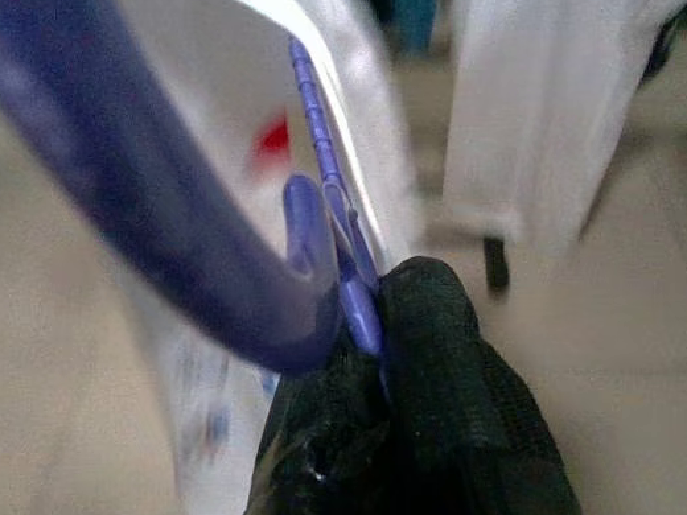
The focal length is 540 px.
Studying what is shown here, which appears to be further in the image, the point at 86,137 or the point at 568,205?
the point at 568,205

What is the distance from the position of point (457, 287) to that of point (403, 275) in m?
0.014

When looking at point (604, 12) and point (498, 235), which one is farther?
point (498, 235)

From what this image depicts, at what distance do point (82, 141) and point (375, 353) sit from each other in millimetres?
51

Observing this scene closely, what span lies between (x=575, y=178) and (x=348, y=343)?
722 millimetres

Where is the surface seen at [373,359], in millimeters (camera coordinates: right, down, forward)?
(4, 13, 69)

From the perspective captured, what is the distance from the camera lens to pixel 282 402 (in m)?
0.066

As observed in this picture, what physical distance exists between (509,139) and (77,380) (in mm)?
765

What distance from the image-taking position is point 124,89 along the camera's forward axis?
0.078 metres

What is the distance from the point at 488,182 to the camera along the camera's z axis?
819 mm

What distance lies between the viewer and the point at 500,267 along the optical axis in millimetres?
890

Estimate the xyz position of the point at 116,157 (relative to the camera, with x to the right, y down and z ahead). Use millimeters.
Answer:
(-33, -15, 79)

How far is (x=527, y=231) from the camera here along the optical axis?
83.3cm

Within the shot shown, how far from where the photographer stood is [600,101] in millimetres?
640

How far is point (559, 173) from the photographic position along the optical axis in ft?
2.393

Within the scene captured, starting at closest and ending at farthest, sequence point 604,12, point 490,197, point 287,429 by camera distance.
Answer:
point 287,429 → point 604,12 → point 490,197

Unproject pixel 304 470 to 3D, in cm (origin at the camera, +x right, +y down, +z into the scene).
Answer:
(-0.4, 2.3, 5.7)

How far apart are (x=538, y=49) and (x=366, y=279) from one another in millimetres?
680

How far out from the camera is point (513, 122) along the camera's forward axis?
2.424 feet

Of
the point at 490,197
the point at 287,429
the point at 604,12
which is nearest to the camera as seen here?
the point at 287,429

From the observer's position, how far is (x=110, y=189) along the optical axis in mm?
79

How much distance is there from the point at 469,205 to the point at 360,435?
0.833 meters

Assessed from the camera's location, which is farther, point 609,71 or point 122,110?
point 609,71
